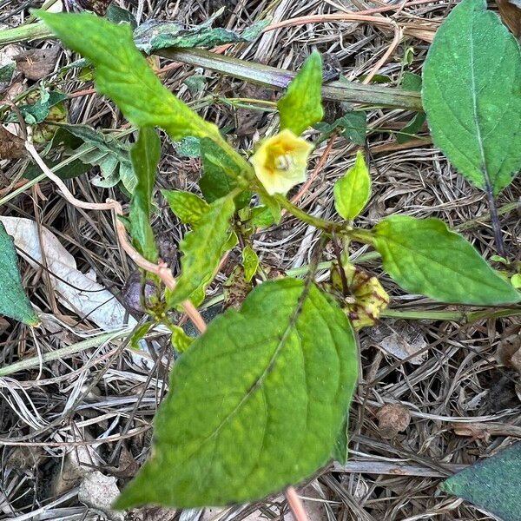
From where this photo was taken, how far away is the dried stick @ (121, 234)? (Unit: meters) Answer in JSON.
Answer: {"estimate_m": 0.234}
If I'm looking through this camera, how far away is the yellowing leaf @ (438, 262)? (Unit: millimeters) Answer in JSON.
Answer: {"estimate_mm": 211}
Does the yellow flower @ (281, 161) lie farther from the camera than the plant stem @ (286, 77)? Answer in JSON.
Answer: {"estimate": false}
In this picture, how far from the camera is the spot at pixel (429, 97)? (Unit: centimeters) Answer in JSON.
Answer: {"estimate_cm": 26.5}
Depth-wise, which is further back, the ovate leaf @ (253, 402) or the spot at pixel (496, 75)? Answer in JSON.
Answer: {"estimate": "spot at pixel (496, 75)"}
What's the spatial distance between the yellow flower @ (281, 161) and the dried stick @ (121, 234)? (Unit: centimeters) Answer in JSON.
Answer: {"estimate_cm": 5.2}
